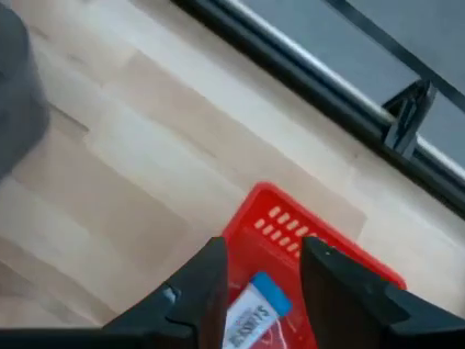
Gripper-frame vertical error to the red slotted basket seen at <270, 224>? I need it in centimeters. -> 4.8 cm down
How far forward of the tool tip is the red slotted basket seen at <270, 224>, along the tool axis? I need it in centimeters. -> around 12.2 cm
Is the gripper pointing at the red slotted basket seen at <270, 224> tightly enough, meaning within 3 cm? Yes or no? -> no
